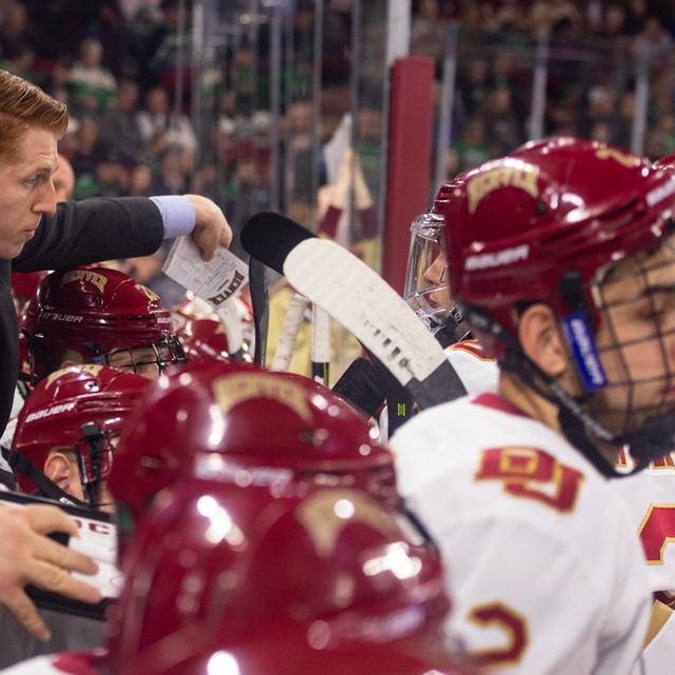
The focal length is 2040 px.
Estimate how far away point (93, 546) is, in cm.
215.2
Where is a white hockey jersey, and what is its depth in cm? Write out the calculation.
Pixel: (524, 540)
Edges: (436, 407), (614, 673)
Apparent size = √((614 - 436)² + (673 - 407)²) = 320 px
Physical size ≈ 30.0 cm
Depth = focal length × physical size / apparent size = 2040 × 30.0 / 320 = 191.2 cm
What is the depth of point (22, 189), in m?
3.054
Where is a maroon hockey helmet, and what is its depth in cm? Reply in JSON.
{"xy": [571, 271], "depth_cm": 200.7}
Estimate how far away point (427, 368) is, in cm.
227.7
